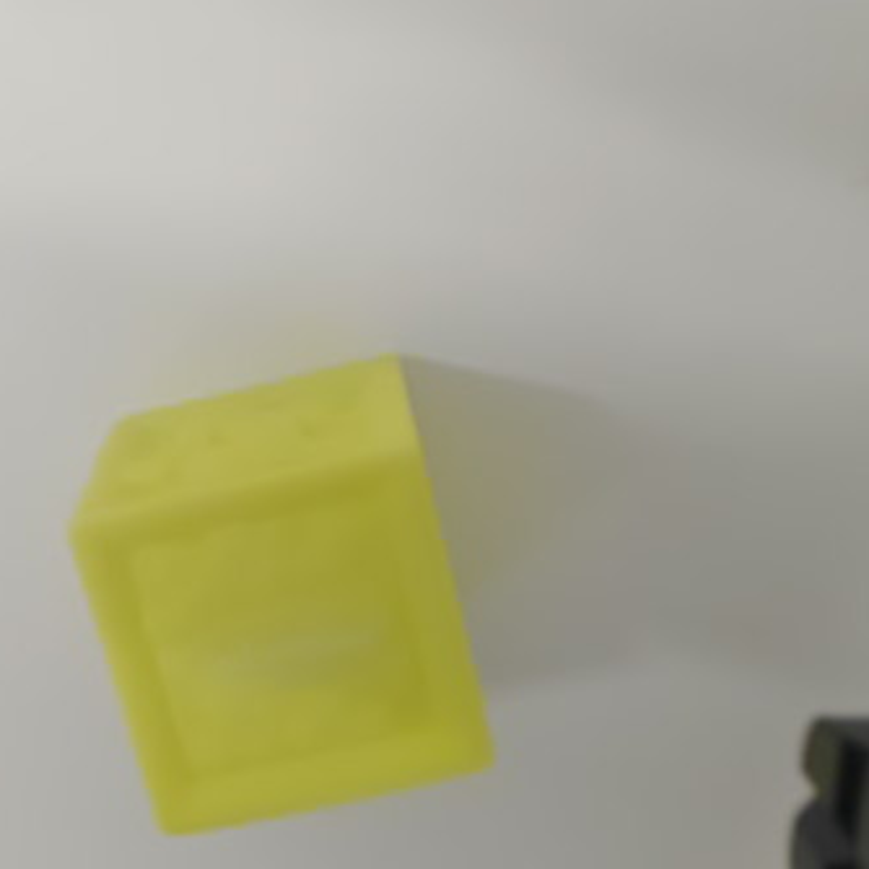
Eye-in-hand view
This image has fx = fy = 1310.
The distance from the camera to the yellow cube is 19.2cm.
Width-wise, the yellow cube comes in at 5.2cm.
